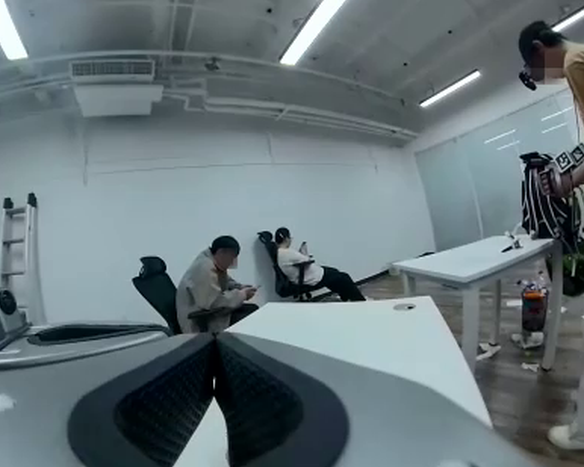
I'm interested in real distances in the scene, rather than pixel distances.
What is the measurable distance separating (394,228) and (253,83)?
346.3cm

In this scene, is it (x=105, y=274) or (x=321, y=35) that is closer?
(x=105, y=274)

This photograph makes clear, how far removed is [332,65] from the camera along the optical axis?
10.840 feet

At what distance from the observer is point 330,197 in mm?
3623

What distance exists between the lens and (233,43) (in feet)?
7.551

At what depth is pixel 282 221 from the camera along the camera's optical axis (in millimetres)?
3088

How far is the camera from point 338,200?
369.9cm

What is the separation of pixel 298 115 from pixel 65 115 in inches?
120.66

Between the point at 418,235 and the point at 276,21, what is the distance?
457.7 centimetres

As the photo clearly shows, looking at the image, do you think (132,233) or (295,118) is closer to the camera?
(132,233)

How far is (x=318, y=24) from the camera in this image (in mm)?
1613

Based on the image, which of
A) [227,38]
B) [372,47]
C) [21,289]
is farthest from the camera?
[372,47]

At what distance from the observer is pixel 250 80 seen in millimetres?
2607

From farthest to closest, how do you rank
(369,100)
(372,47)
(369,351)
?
(369,100)
(372,47)
(369,351)

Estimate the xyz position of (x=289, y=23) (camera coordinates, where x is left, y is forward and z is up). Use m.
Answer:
(-0.156, 2.246, 2.523)

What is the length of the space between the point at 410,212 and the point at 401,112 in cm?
209.2

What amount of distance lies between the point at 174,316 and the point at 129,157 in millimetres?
1933

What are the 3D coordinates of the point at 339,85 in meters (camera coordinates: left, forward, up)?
(-0.884, 3.423, 2.334)

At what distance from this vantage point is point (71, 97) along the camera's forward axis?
1.593 m

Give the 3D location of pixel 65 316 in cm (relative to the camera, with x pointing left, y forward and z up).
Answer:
(222.7, 154.0, -93.1)

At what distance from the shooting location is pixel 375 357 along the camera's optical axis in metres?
0.446

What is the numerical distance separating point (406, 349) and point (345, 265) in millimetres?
3227

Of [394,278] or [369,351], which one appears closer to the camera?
[369,351]
